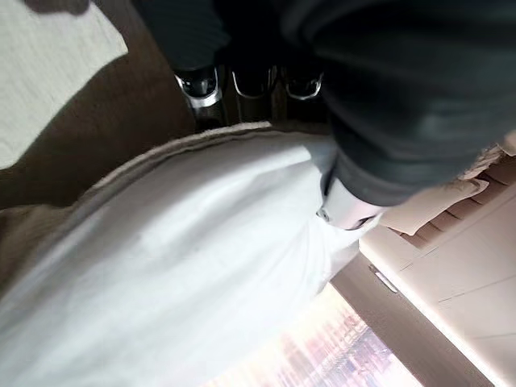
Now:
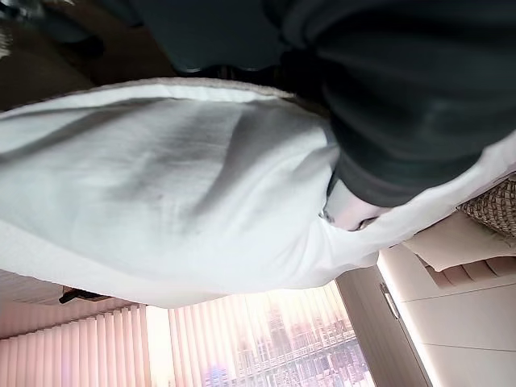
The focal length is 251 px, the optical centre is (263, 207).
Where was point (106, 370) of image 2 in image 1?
out of view
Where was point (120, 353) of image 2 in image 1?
out of view
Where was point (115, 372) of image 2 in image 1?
out of view
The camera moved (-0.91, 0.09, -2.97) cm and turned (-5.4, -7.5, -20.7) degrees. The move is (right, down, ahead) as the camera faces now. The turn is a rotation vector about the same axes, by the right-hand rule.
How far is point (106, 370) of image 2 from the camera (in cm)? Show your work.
In image 1: out of view, so can't triangulate
Depth ≈ 185.2 cm
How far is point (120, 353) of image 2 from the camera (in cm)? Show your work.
In image 1: out of view, so can't triangulate
Depth ≈ 193.1 cm
